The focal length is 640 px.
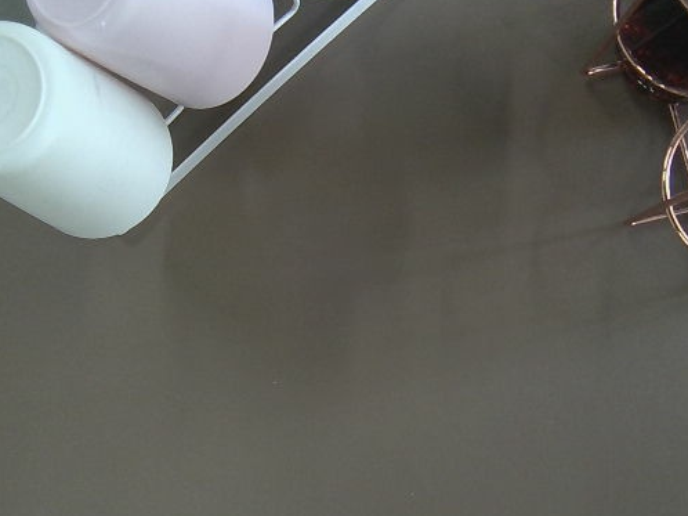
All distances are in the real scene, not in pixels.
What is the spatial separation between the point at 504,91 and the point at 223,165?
17.2cm

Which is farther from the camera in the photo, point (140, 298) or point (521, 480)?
point (140, 298)

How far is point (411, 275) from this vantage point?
1.229 ft

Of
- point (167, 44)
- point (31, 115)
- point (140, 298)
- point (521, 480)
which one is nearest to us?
point (31, 115)

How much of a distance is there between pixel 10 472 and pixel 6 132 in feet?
0.80

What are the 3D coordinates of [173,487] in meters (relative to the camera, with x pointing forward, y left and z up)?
(0.371, 0.100, -0.135)

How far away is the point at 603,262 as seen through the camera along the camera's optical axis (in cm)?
36.9

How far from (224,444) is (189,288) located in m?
0.09

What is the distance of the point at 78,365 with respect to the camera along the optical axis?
38.1cm

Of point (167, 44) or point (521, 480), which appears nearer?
point (167, 44)

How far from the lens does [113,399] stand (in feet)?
1.24

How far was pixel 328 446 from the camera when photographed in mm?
368

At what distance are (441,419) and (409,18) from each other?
0.775 feet

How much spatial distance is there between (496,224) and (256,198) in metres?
0.14

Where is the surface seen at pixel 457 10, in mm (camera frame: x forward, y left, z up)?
(388, -67, 146)

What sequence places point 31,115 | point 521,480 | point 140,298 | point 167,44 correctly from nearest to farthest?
point 31,115 < point 167,44 < point 521,480 < point 140,298

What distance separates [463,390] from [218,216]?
0.18m

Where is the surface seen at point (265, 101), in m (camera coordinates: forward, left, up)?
(0.391, 0.047, 0.094)

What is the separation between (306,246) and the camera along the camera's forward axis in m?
0.38

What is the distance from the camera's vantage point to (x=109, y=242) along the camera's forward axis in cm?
38.7

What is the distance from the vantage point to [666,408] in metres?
0.36

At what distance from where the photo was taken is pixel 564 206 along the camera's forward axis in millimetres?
373
